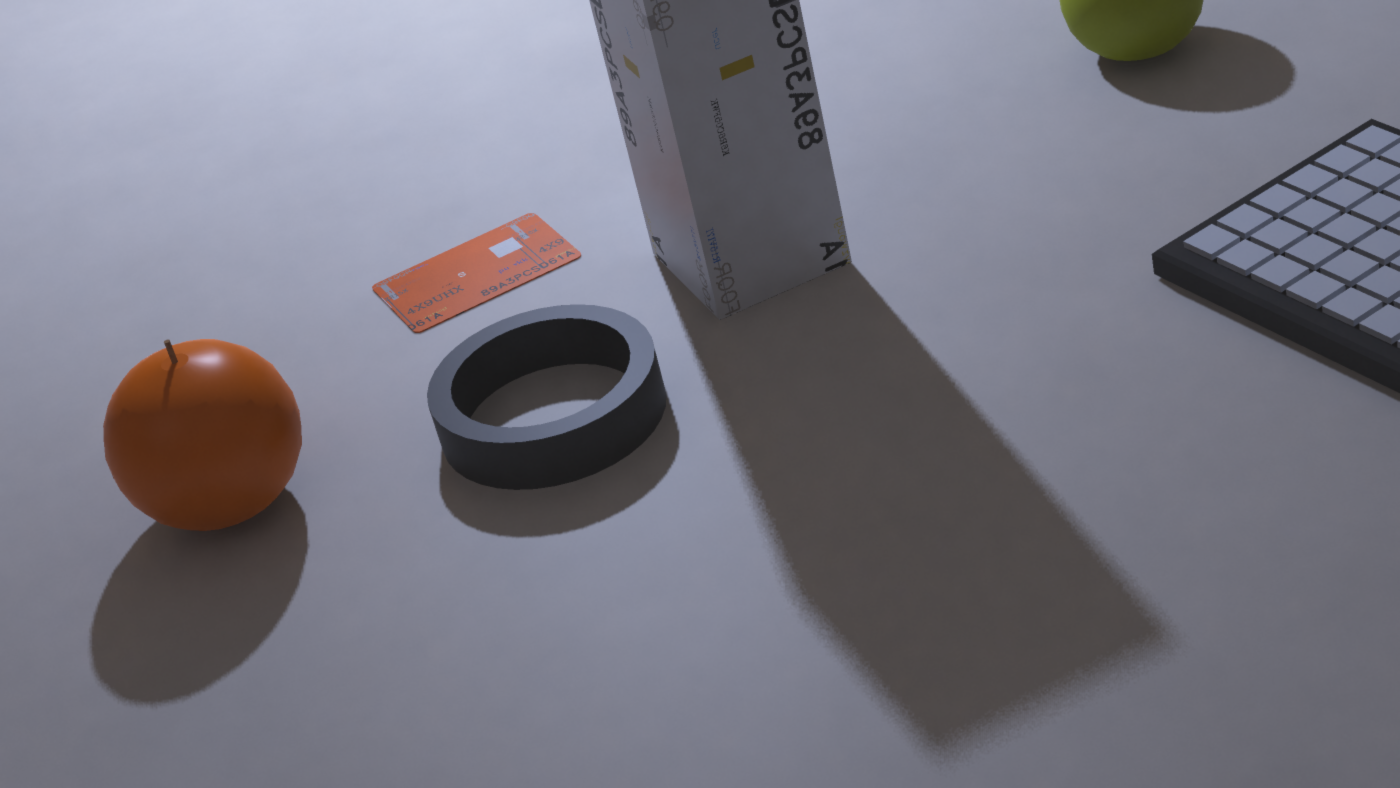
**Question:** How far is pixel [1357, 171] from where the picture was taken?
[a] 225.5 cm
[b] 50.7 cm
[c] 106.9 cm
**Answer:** c

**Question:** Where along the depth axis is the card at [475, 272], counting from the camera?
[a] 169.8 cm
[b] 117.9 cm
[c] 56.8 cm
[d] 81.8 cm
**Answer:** b

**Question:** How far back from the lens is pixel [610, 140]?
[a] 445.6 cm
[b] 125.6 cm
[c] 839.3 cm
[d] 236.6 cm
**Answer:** b

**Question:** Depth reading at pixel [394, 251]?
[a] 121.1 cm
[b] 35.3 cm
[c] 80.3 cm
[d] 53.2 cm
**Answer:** a

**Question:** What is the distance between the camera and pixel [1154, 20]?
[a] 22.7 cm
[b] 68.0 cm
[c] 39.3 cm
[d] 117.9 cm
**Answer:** d

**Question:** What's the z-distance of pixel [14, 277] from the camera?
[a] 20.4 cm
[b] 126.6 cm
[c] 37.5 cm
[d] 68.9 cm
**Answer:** b

